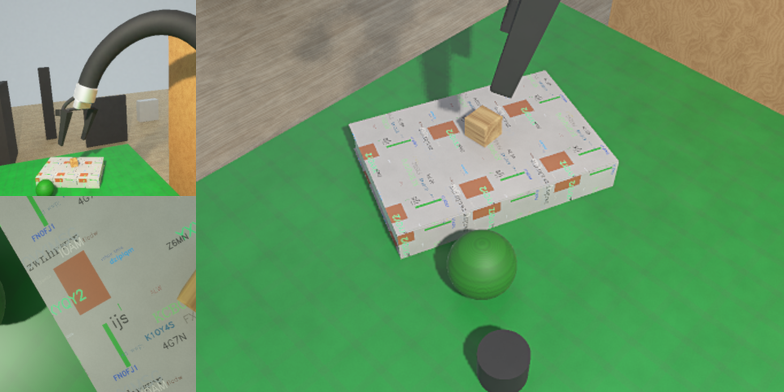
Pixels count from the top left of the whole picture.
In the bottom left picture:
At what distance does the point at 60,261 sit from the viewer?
0.197 metres

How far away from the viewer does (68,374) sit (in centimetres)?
24.5

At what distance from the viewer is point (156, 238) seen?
0.180 meters

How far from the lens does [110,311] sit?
194mm
